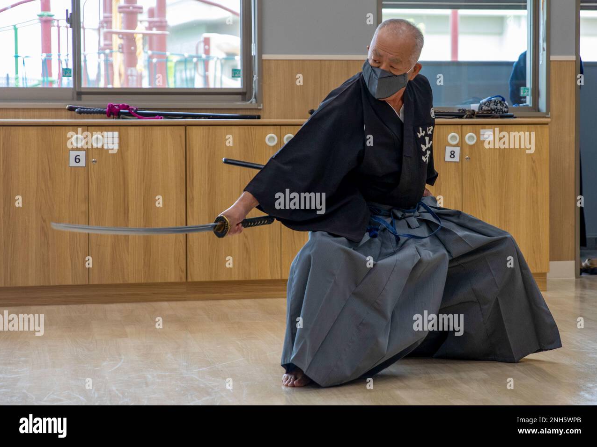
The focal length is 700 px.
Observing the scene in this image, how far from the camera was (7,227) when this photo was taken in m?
3.53

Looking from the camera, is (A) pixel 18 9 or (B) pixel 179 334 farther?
(A) pixel 18 9

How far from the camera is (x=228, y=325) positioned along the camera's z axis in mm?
3124

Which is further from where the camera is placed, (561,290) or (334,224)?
(561,290)

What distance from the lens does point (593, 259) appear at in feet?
15.1

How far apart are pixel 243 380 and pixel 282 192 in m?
0.60

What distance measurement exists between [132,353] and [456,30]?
10.1ft

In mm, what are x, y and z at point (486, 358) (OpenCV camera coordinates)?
(651, 469, 2409)

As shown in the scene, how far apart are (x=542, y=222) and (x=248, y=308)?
1741 mm

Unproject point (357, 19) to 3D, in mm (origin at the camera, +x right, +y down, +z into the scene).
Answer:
(356, -1242, 4241)

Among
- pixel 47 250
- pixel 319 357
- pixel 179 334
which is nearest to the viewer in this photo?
pixel 319 357

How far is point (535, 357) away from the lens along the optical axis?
247cm

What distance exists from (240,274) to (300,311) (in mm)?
1697

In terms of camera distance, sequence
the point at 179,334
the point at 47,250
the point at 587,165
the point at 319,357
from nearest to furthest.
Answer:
1. the point at 319,357
2. the point at 179,334
3. the point at 47,250
4. the point at 587,165

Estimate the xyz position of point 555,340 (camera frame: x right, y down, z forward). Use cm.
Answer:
(84, 38, 228)

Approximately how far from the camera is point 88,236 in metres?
3.60

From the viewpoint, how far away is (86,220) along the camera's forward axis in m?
3.60

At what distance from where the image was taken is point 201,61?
4.26m

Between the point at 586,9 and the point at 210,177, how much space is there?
3.83 metres

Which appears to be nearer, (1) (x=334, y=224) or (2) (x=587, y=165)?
(1) (x=334, y=224)

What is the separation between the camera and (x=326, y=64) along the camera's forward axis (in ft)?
13.9

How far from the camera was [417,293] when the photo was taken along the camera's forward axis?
2.17 metres

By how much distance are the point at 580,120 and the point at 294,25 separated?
2.92 meters
